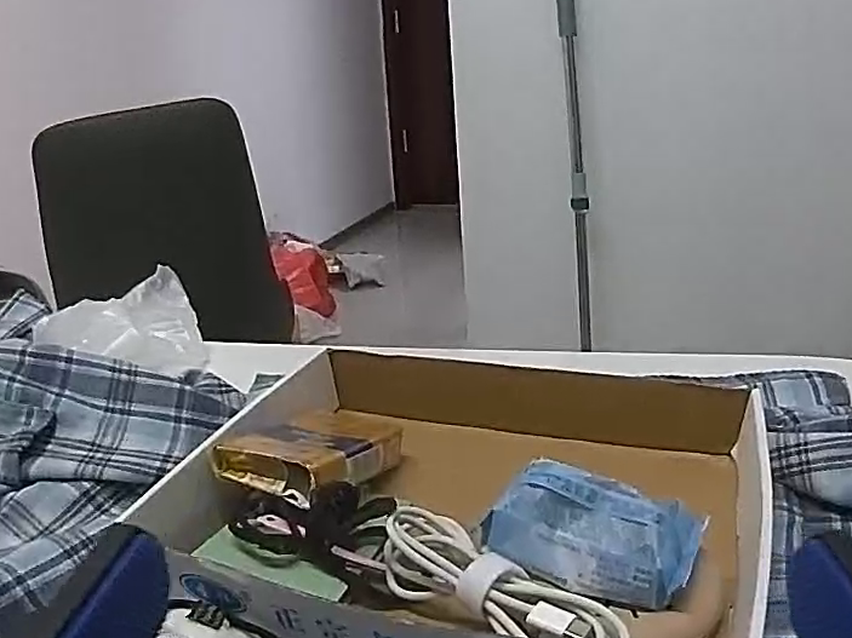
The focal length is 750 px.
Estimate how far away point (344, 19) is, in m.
3.652
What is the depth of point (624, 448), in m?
0.379
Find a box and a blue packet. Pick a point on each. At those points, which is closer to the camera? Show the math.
Box: at (687, 441), depth ≈ 36.9 cm
Blue packet: at (579, 528), depth ≈ 26.3 cm
Compare the depths: 26.3 < 36.9
Answer: blue packet
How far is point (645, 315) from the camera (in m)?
1.475
